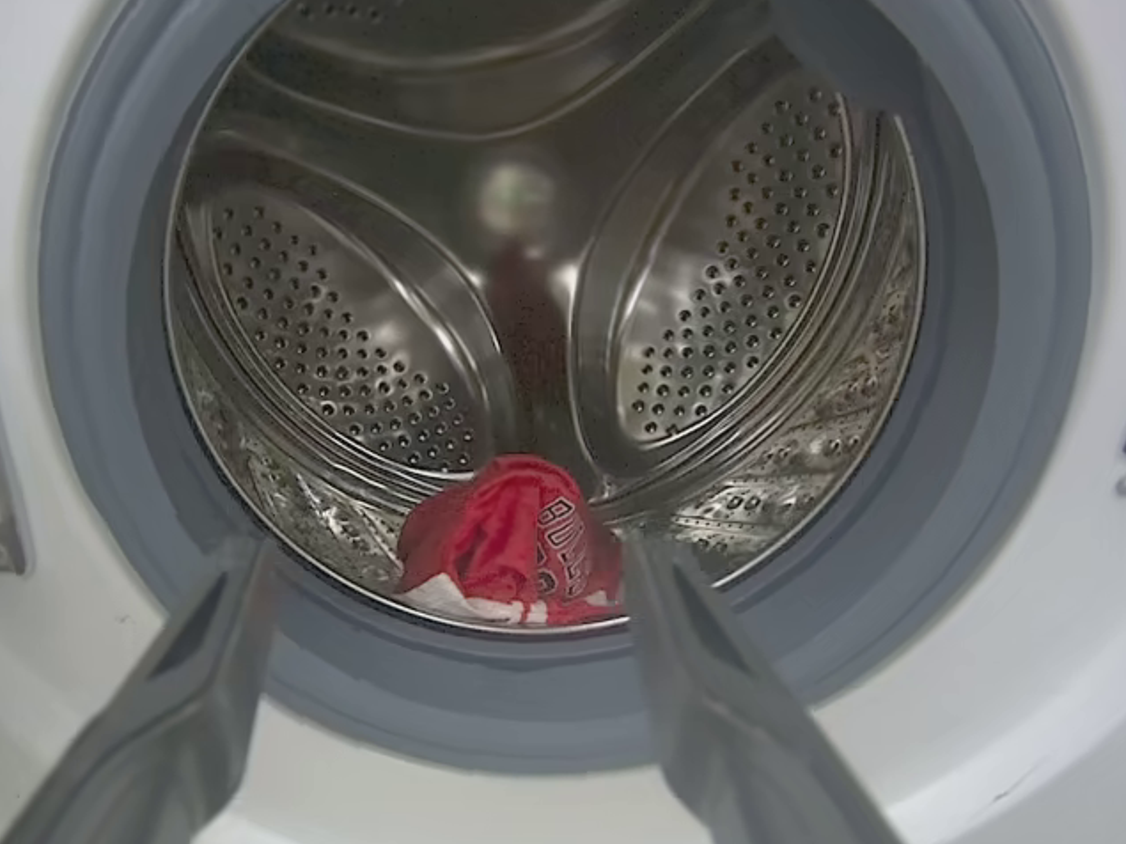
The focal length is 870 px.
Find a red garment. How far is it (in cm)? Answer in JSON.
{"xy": [509, 552], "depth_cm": 44.6}
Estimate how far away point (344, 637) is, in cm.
38.5
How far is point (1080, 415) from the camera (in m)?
0.286
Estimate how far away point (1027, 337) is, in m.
0.271
